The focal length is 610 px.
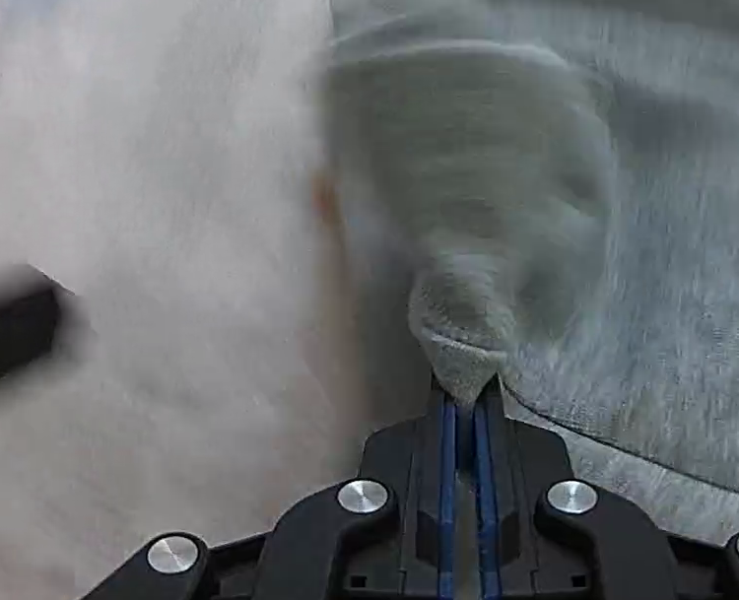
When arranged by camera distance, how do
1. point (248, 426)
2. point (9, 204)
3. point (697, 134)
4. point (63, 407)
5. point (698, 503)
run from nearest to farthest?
point (698, 503) → point (697, 134) → point (248, 426) → point (63, 407) → point (9, 204)

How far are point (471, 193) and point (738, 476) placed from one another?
0.123 meters

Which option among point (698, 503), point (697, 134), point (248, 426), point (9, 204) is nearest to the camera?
point (698, 503)

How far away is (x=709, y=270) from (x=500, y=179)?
82 mm

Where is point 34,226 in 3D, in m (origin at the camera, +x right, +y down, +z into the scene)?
(-0.201, -0.037, 0.321)

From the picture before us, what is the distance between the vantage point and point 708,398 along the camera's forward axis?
170mm

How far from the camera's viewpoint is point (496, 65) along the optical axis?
0.163m

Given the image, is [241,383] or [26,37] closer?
[241,383]

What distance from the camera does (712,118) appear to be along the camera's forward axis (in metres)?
0.185

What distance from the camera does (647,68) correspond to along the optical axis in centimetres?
19.5

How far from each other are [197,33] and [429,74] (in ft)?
0.620

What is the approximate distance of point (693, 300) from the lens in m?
0.178

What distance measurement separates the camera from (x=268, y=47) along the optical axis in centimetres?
27.8

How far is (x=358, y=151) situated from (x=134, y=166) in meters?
0.172

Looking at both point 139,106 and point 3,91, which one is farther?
point 3,91

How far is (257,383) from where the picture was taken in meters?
0.249

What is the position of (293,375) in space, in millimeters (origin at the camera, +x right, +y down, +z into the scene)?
(-31, 31, 243)

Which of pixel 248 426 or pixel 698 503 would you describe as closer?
pixel 698 503

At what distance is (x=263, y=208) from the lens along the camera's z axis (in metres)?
0.261

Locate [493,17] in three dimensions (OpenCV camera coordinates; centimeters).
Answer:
(4.6, -10.8, 21.0)

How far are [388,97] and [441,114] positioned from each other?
17mm

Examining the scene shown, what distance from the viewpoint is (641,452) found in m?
0.171

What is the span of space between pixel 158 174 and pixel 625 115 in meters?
0.219
